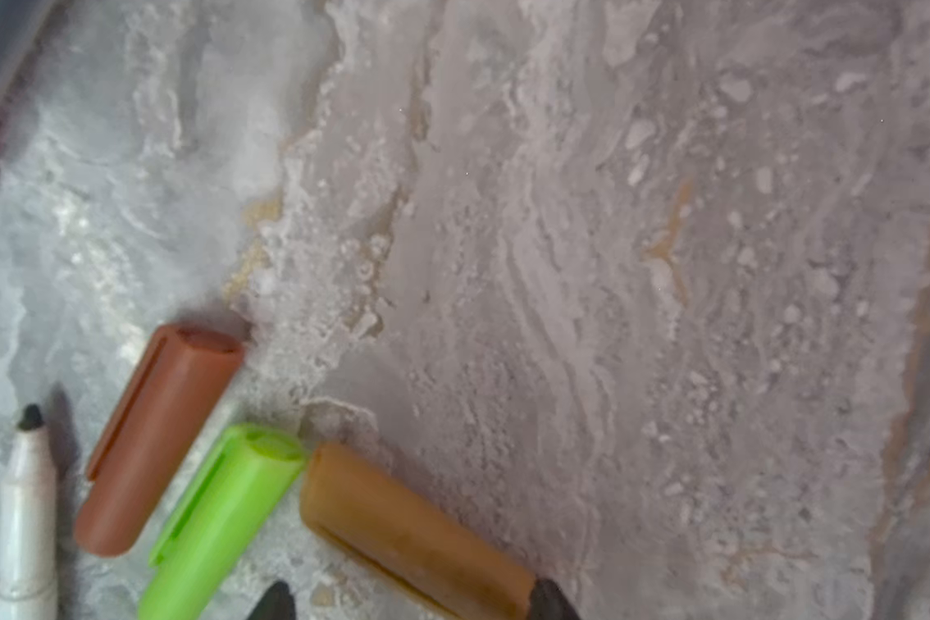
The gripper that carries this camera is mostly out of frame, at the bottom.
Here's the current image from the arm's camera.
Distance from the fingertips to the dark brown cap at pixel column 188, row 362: 2.2 in.
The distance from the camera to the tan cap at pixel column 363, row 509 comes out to 3.7 in.
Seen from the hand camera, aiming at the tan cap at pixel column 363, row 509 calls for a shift up.
